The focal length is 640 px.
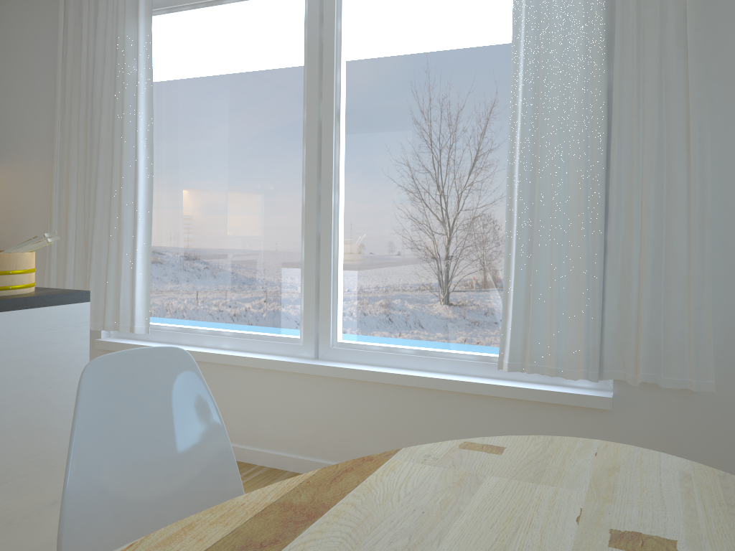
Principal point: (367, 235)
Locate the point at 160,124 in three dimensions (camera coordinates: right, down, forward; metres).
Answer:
(-1.16, -0.62, 3.57)

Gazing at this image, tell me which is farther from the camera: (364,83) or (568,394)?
(364,83)

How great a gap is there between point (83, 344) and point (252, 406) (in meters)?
1.16

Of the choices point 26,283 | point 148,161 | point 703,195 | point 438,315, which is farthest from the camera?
point 148,161

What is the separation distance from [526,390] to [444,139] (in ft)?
3.77

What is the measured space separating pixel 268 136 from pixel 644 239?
1.87 meters

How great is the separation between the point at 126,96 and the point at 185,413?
244cm

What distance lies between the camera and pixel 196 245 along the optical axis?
3.46m

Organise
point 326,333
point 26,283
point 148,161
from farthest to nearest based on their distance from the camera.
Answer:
point 148,161 → point 326,333 → point 26,283

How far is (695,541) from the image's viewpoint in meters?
0.93

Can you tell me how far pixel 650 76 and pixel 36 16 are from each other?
137 inches

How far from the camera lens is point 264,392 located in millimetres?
3171

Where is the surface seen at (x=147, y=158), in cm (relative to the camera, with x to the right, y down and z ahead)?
(-119, -41, 344)

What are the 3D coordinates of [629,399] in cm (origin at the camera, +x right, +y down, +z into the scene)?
(102, 64, 248)

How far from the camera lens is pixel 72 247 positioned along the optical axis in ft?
11.8

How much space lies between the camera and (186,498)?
4.71ft

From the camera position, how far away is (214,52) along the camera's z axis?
3.42 metres

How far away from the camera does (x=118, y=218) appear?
3448mm

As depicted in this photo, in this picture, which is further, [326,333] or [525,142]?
[326,333]

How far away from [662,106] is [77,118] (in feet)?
9.93

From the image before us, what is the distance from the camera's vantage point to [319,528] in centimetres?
95

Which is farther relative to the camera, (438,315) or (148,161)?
(148,161)

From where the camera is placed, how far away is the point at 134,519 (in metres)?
1.35
